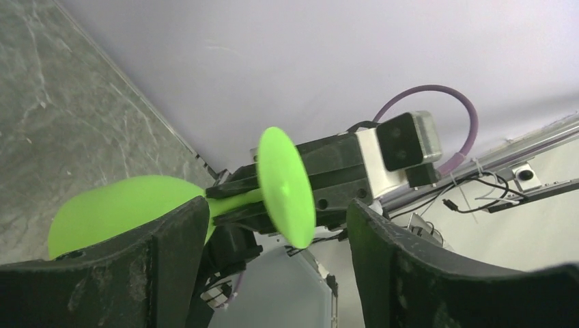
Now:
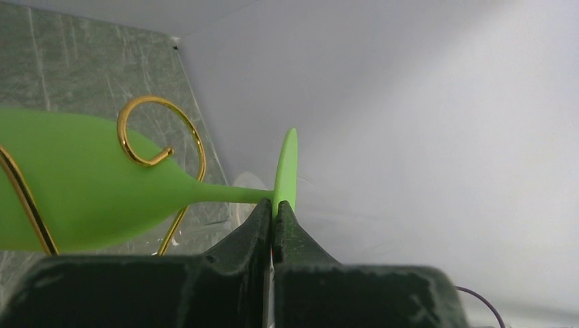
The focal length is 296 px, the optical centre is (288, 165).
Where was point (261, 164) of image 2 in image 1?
[161, 47]
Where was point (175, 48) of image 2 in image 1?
out of view
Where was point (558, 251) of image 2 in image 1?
[545, 16]
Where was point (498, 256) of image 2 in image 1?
[473, 55]
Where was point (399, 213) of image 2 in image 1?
[341, 45]
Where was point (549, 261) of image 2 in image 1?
[537, 35]
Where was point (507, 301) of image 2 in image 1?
[497, 109]
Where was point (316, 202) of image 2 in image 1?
[242, 71]
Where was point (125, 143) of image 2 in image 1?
moved
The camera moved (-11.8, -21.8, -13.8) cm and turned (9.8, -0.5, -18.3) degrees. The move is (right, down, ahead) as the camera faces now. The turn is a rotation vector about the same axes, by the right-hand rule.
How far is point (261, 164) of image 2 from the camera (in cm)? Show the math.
Match in image 1: (161, 47)
Lens distortion: small
Without the rotation = (161, 47) rotated by (-9.8, 0.5, 18.3) degrees = (204, 71)
Parallax in y = 71 - 164 = -93 px
Pixels from centre = 71 - 165 = -94 px
Depth = (focal length * move down - pixels from centre * move ahead) / parallax = (296 * (-21.8) - (-94) * (-13.8)) / (-93) = (-6452.8 - 1297.2) / (-93) = -7750 / (-93) = 83.3 cm
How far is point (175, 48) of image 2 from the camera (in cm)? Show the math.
Match in image 1: out of view, so can't triangulate
Depth: about 75.3 cm
